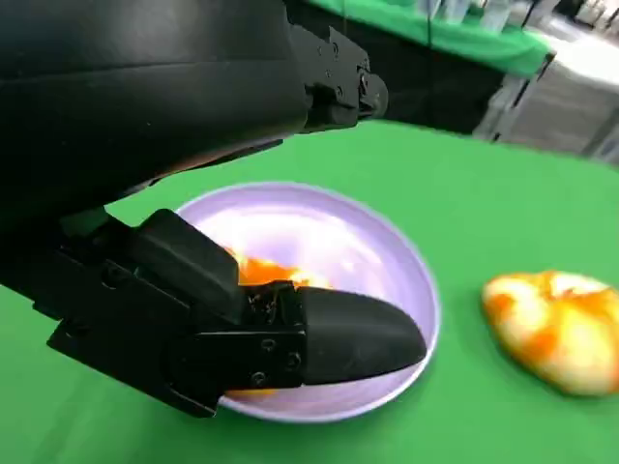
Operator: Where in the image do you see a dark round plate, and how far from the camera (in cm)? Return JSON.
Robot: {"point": null, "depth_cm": null}
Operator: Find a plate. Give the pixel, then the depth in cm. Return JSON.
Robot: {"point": [387, 243], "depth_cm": 30.2}
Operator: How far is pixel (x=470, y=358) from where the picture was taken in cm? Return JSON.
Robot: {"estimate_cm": 25.8}
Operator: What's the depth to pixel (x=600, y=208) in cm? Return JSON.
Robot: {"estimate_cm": 46.4}
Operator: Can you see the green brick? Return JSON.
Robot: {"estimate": false}
